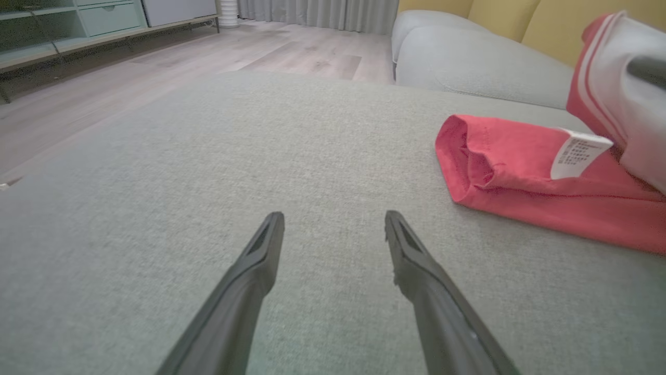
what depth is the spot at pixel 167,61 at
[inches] Approx. 64.1in
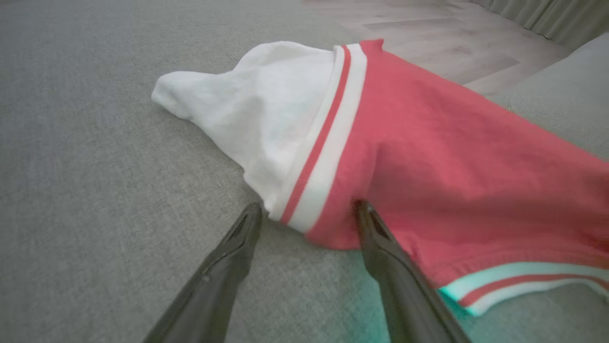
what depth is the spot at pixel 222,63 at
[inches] Approx. 8.2in
